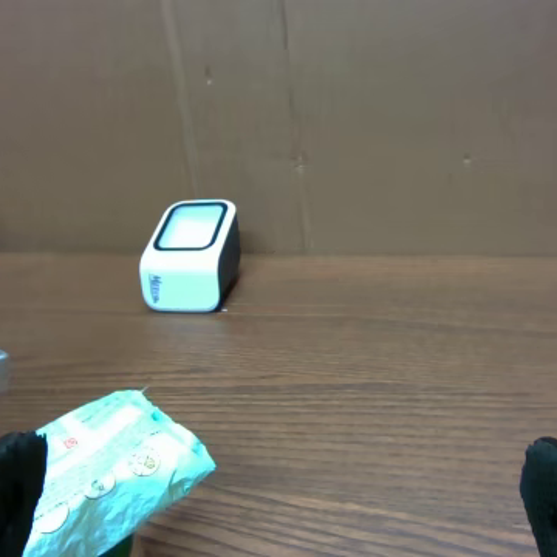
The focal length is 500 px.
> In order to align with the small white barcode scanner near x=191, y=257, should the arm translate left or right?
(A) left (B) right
A
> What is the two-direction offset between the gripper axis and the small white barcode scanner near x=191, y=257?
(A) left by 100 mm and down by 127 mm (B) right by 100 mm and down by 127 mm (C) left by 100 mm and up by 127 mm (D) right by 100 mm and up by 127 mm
A
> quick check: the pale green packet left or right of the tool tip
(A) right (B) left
B
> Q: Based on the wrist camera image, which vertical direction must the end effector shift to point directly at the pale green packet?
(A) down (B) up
A
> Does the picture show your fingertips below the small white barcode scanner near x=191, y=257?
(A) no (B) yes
B
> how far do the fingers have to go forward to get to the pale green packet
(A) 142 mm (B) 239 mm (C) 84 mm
C
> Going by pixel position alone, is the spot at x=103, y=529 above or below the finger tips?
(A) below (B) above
A
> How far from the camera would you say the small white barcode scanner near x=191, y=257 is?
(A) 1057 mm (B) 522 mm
B
